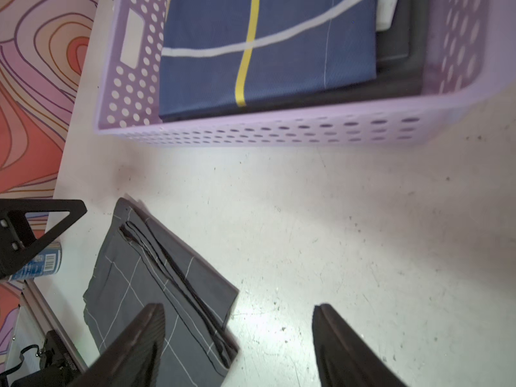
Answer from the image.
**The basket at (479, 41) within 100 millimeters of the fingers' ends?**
No.

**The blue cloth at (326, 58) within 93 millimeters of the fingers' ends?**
No.

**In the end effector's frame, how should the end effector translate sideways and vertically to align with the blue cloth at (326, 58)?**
59 millimeters to the right, then 99 millimeters up.

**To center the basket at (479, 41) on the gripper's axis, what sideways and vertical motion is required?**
105 millimeters to the right, then 101 millimeters up.

